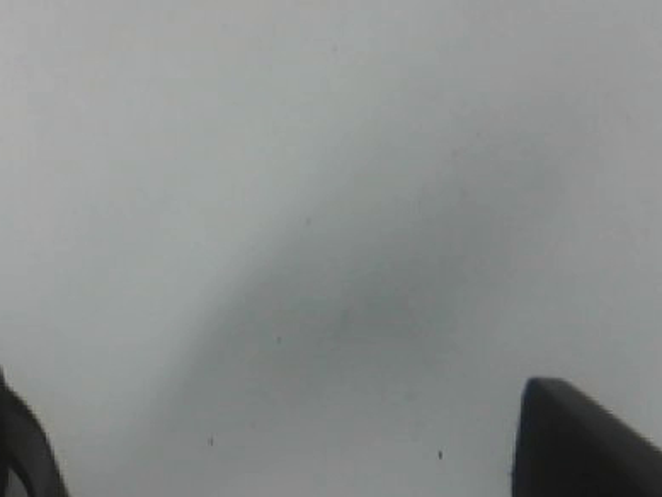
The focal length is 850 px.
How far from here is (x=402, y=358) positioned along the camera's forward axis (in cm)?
30.8

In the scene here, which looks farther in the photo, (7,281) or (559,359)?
(559,359)

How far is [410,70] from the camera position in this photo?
0.305 m

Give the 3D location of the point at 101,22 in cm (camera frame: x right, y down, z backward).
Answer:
(-7.8, -7.7, -28.2)

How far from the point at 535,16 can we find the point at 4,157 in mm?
195

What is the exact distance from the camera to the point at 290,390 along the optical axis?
11.82 inches

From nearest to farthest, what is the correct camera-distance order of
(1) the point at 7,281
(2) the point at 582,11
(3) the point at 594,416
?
1. (3) the point at 594,416
2. (1) the point at 7,281
3. (2) the point at 582,11

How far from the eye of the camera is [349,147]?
301mm

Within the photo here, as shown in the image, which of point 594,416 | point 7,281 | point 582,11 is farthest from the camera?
point 582,11

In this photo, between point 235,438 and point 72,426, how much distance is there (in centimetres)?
5.6

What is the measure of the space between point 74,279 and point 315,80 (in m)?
0.109

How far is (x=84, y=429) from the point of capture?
0.944 feet

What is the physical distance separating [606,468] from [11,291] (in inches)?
9.01

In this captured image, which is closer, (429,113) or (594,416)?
(594,416)

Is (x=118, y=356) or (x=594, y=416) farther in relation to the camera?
(x=118, y=356)

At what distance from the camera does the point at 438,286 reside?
1.017 feet

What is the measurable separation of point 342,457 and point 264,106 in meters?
0.126

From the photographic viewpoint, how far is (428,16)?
306 millimetres

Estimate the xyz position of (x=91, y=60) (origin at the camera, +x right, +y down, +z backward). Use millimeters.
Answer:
(-81, -64, -282)

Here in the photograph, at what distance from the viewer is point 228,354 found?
29.6 cm

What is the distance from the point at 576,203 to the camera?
1.050 feet

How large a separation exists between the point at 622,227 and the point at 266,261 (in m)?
0.133

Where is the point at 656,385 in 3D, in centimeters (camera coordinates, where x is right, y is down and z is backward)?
(11.9, 5.0, -32.8)
